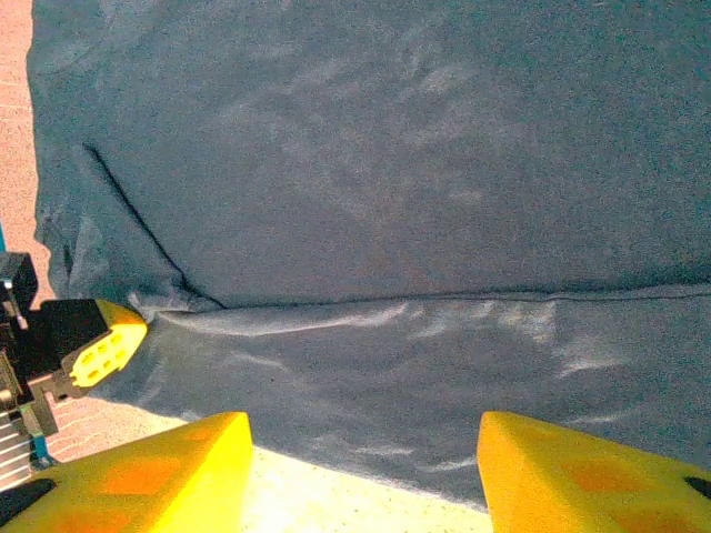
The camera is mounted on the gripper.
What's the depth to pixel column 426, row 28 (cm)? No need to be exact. 19
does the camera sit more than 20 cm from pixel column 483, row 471 no
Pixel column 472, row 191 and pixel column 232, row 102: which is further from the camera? pixel column 232, row 102
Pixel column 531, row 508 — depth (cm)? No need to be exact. 7
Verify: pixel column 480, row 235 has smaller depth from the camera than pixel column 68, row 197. yes
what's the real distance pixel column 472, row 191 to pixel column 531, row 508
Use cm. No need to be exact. 15
